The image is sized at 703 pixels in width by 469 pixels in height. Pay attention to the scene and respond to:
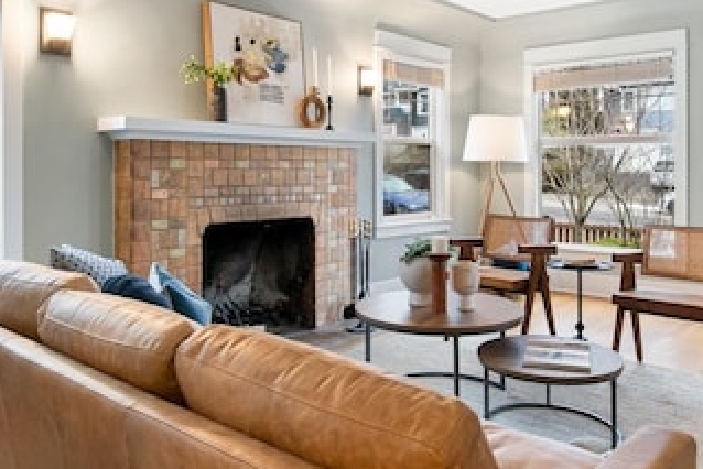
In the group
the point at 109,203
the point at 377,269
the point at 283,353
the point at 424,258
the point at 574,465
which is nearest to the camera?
the point at 283,353

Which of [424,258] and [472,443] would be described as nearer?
[472,443]

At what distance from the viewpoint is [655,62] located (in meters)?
5.03

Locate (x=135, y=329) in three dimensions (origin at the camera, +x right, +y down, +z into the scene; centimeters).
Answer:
(-48, 20, 147)

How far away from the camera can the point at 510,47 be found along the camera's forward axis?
583 centimetres

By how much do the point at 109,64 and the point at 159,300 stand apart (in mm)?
1898

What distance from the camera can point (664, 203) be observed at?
17.1 feet

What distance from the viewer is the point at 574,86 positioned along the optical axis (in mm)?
5516

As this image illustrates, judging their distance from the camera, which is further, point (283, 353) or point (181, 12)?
point (181, 12)

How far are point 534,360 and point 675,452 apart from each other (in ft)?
3.80

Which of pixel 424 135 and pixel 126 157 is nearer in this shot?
pixel 126 157

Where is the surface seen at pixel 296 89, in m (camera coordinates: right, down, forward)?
(-0.37, -1.01, 4.33)

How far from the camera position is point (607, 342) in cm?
412

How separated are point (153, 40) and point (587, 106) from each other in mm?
3753

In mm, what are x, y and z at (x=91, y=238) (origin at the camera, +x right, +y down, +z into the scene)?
(-1349, 8, 3417)

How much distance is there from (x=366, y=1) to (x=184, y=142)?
6.52ft

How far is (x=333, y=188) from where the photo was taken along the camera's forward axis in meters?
4.49

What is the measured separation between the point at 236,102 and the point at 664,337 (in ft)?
10.3

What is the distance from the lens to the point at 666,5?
486 centimetres

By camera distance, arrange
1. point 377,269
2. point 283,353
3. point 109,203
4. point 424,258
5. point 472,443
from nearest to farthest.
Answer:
point 472,443 < point 283,353 < point 424,258 < point 109,203 < point 377,269

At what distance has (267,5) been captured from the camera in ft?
13.6

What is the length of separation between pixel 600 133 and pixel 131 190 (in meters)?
3.97

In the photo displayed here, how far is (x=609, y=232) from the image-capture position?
554 centimetres
